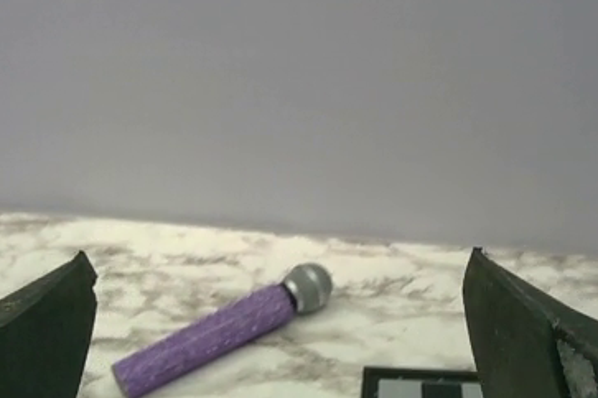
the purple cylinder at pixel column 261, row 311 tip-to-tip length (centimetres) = 18.4
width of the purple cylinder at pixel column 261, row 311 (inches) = 1.6
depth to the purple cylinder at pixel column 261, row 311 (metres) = 0.651
